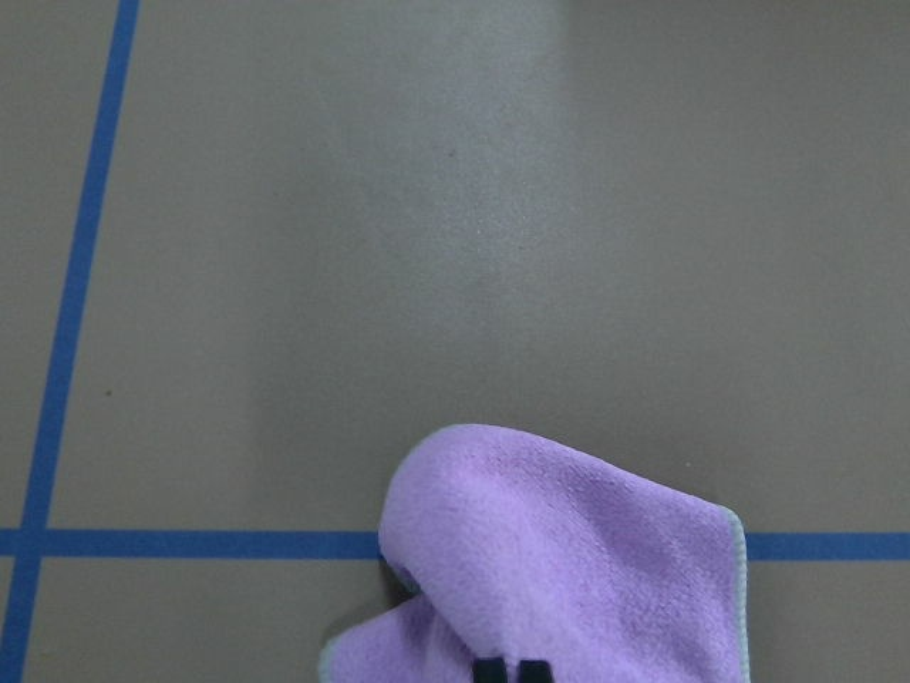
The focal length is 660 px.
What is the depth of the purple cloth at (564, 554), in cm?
23.3
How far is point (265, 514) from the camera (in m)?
0.248
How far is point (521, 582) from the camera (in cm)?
19.8
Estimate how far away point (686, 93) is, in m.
0.298
